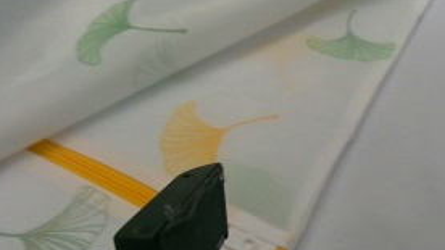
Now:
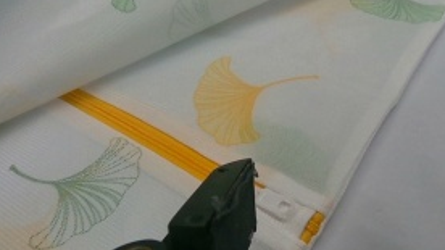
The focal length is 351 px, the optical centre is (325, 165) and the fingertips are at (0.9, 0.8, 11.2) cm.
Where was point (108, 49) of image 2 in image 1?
[76, 100]
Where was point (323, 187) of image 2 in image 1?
[285, 224]
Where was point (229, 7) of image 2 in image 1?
[192, 54]
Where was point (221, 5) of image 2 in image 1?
[184, 53]
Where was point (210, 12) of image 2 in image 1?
[174, 60]
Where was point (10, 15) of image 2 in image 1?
out of view
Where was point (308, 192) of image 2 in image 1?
[271, 229]
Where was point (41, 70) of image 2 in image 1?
[8, 123]
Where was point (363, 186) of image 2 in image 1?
[323, 220]
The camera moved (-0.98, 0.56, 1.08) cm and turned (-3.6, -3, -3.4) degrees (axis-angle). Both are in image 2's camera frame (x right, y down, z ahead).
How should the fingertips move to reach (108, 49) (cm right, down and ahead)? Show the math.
Same point in image 1: (76, 100)
Lens distortion: small
Without the rotation = (76, 100) rotated by (3.6, 3, 3.4) degrees = (104, 66)
Shift in y = 66 − 49 = 17 px
Pixels from centre = 66 − 165 = -99 px
Depth = (focal length × move down − pixels from centre × move ahead) / shift = (351 × 0.56 − (-99) × 1.08) / 17 = (196.56 − (-106.92)) / 17 = 303.48 / 17 = 17.9 cm
Right of the camera ≈ -11.2 cm
Down from the camera ≈ -6.0 cm
From the fingertips = (right, down, depth) − fingertips = (-11.2, -6.0, 17.9) − (0.9, 0.8, 11.2) = (-12.1, -6.8, 6.7) cm
Between the fingers? no
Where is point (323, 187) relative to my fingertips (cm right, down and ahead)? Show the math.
Same point in image 1: (285, 224)
Lens distortion: small
Without the rotation = (285, 224) rotated by (3.6, 3, 3.4) degrees = (301, 199)
Shift in x = 301 − 323 = -22 px
Pixels from centre = 301 − 325 = -24 px
Depth = (focal length × move right − pixels from centre × move ahead) / shift = (351 × (-0.98) − (-24) × 1.08) / (-22) = (-343.98 − (-25.92)) / (-22) = -318.06 / (-22) = 14.5 cm
Right of the camera = (x − centre x) × depth / focal length = (323 − 325) × 14.5 / 351 = -0.1 cm
Down from the camera = (y − centre y) × depth / focal length = (187 − 165) × 14.5 / 351 = 0.9 cm
From the fingertips = (right, down, depth) − fingertips = (-0.1, 0.9, 14.5) − (0.9, 0.8, 11.2) = (-1.0, 0.1, 3.3) cm
Between the fingers? no
